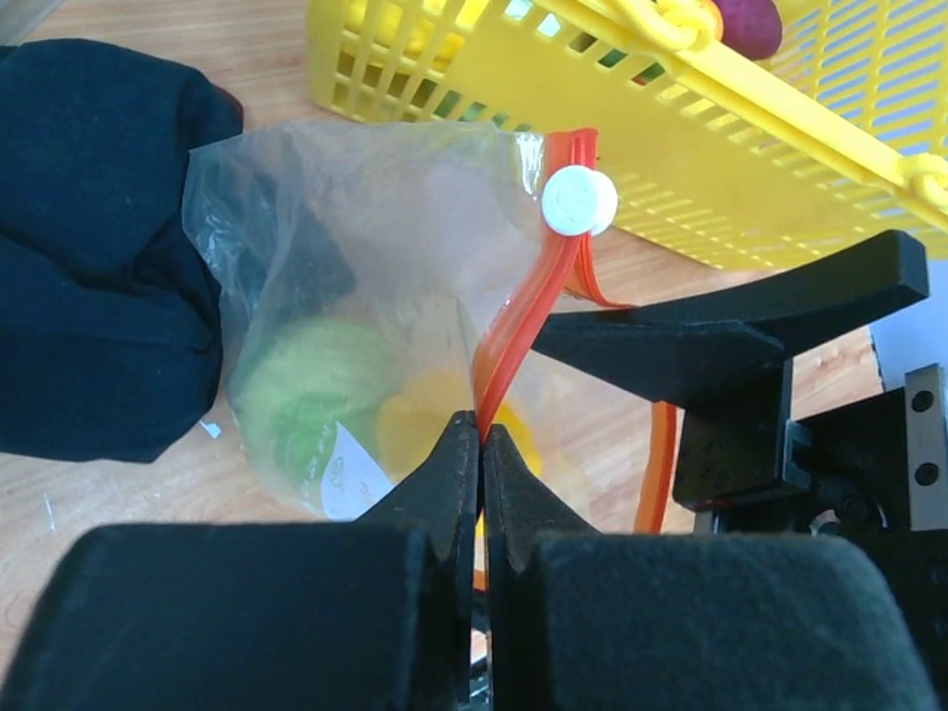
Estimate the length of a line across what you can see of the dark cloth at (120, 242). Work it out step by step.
True size ≈ 20.5 cm
Opposite edges: (120, 49), (120, 459)
Apparent size = 459 - 49 = 410 px
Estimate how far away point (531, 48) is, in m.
0.24
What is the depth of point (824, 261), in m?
0.17
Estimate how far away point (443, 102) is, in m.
0.32
